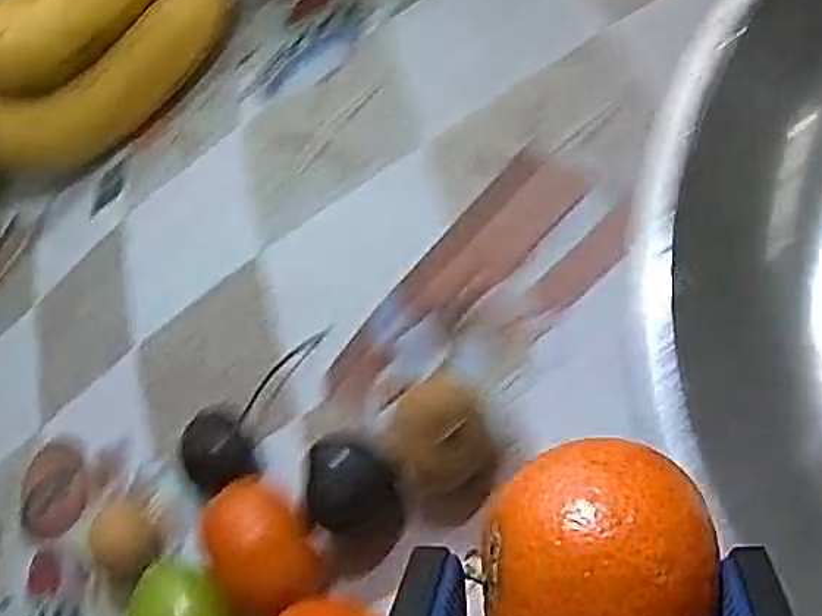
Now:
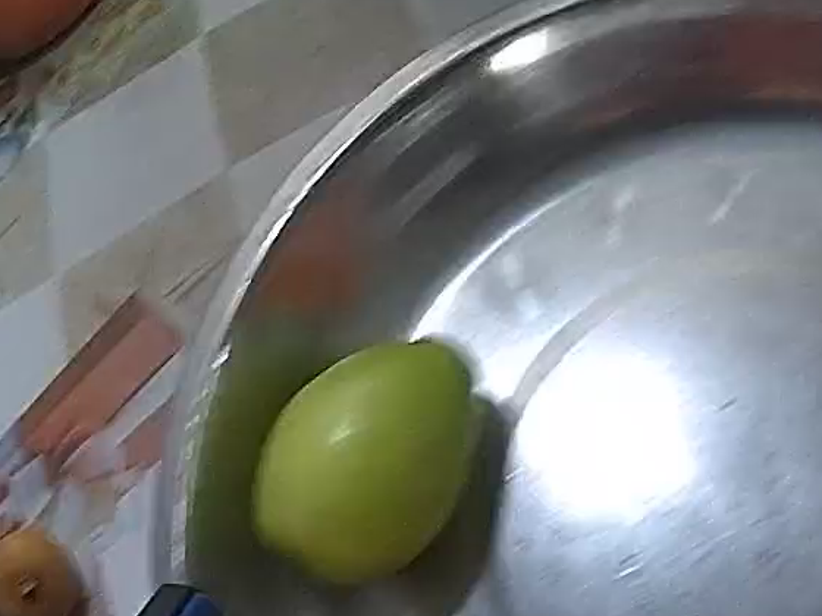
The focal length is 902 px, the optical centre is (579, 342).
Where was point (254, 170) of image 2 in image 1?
[646, 21]
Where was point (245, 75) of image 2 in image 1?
out of view
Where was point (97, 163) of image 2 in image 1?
[453, 39]
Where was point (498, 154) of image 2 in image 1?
out of view
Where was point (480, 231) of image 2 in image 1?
out of view
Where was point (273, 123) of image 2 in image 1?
out of view
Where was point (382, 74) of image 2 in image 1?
out of view
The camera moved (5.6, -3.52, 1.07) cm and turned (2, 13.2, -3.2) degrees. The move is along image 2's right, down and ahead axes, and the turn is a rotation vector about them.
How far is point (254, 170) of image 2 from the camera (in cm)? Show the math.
In image 1: (646, 21)
Lens distortion: too large to triangulate
Depth by eye ≈ 23.9 cm
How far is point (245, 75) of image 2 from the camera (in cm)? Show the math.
In image 1: out of view, so can't triangulate
Depth by eye ≈ 25.4 cm
